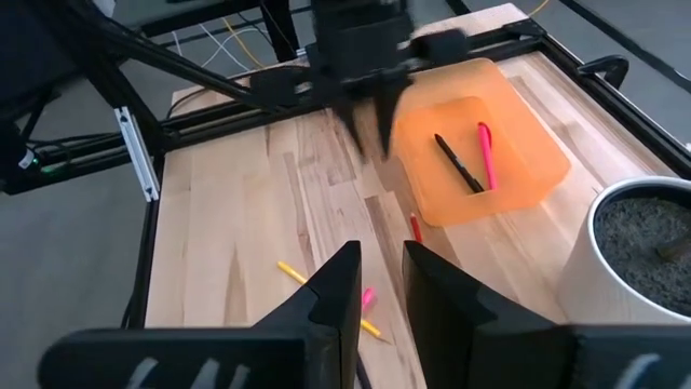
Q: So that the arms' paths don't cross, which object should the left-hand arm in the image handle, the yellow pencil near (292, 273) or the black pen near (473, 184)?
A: the yellow pencil
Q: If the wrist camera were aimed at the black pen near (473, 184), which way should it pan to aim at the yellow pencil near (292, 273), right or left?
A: left
